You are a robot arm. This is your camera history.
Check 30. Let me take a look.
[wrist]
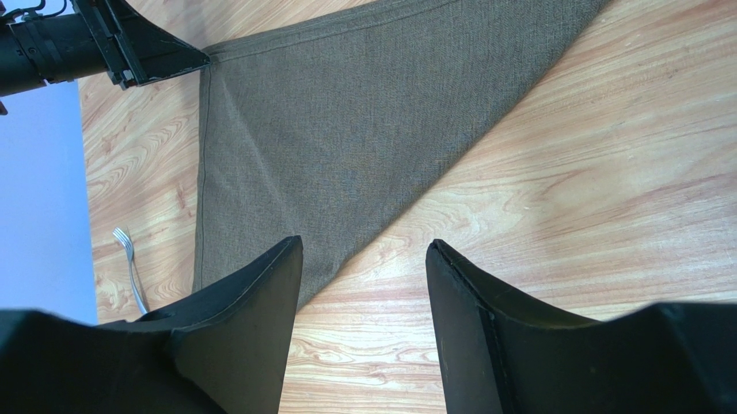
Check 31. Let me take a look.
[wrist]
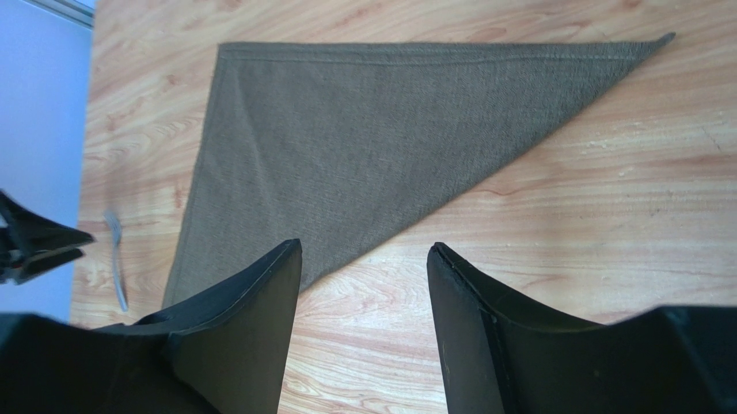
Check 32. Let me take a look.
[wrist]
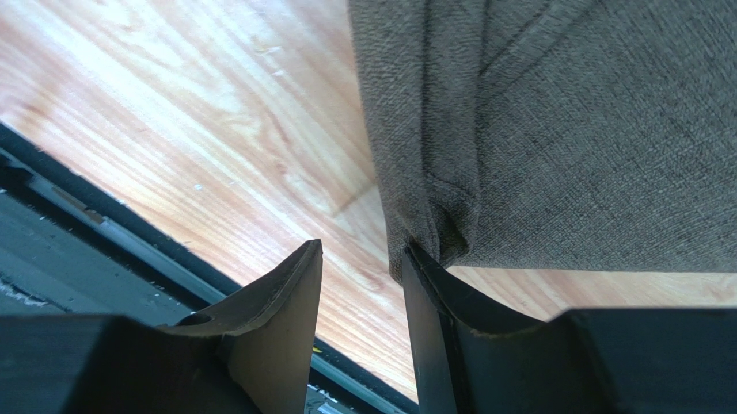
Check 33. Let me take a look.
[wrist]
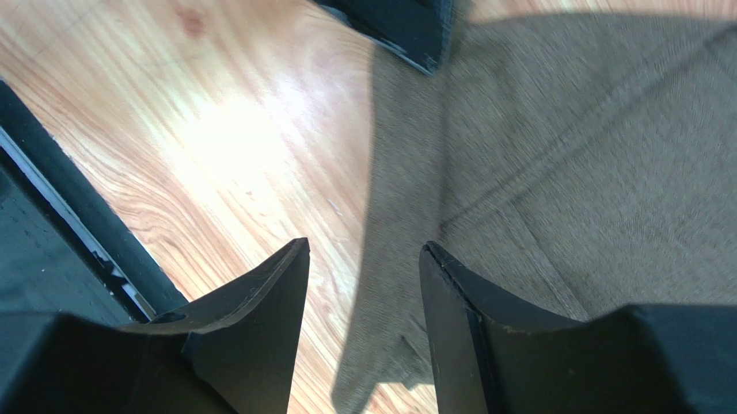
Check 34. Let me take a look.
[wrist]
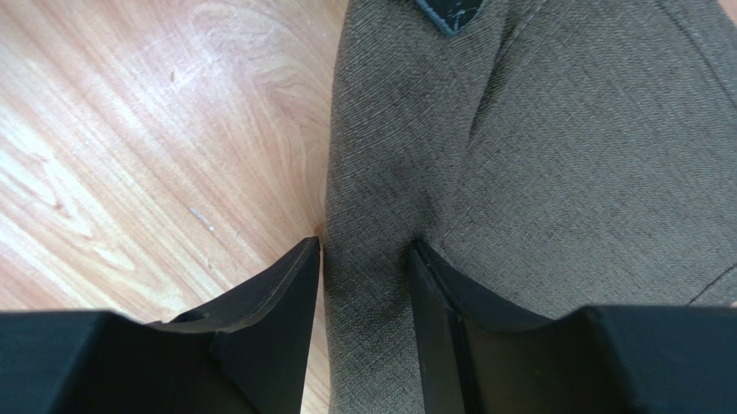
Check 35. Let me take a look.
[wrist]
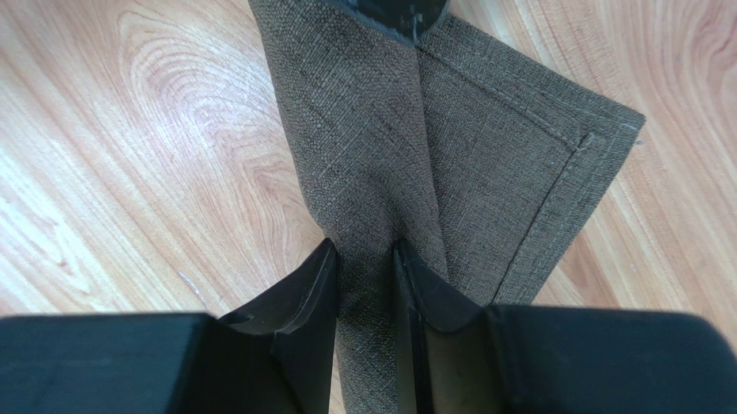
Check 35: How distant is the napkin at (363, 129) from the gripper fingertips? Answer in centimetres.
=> 4.8
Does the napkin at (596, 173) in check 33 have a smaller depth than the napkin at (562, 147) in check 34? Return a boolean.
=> False
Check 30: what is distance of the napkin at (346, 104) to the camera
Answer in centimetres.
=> 33.9
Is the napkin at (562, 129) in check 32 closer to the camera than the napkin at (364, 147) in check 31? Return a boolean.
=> True
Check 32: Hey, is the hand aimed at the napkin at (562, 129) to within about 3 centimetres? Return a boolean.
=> False
